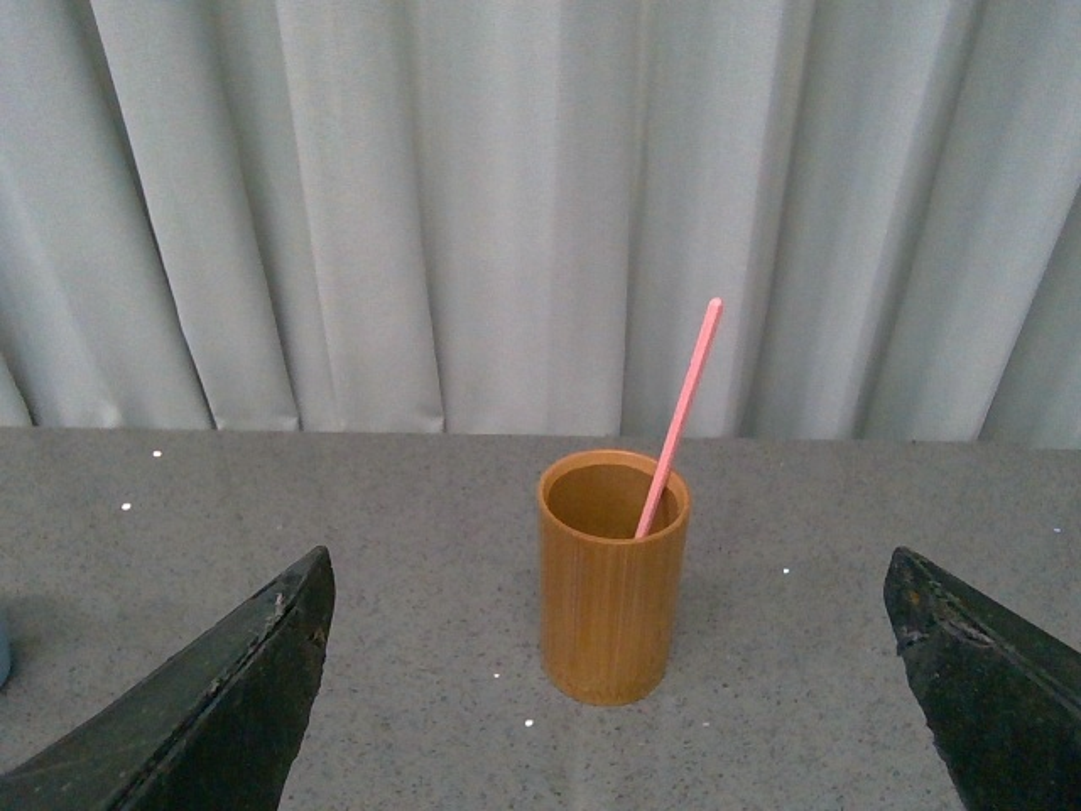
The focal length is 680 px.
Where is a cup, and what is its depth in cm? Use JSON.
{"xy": [610, 582], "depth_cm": 34.5}
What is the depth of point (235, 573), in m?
0.492
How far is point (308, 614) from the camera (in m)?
0.089
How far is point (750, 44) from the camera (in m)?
0.485
